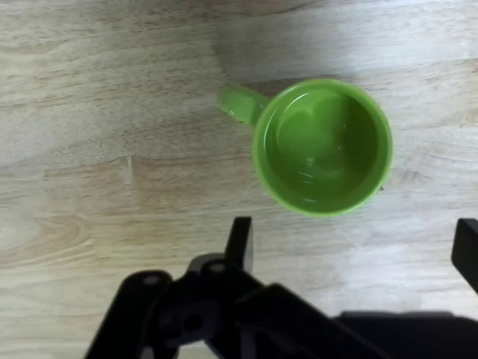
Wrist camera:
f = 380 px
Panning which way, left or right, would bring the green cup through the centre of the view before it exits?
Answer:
Right.
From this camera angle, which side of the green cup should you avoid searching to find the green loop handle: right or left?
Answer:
Right.
